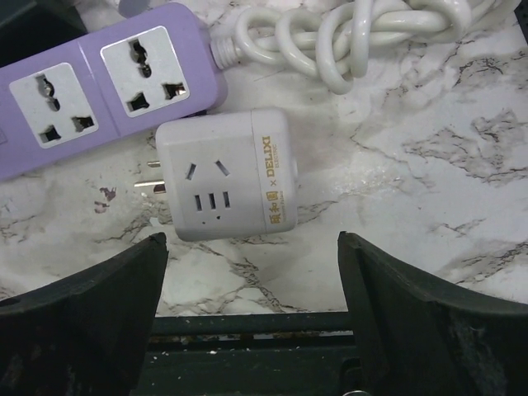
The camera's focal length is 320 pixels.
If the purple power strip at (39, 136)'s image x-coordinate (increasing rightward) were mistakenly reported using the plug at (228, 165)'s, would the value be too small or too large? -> too large
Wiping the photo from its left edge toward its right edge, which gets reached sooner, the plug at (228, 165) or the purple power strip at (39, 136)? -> the purple power strip
